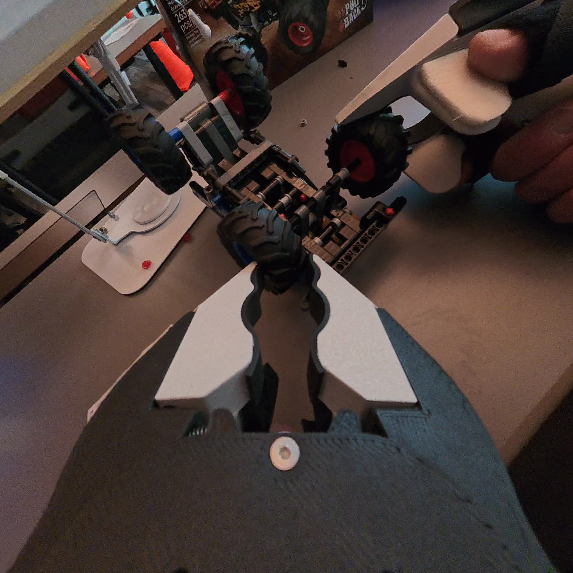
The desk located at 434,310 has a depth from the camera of 159 millimetres.
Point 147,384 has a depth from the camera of 67 millimetres.
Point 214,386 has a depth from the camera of 66 millimetres.
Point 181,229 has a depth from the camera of 289 millimetres.
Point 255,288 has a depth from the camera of 107 millimetres.
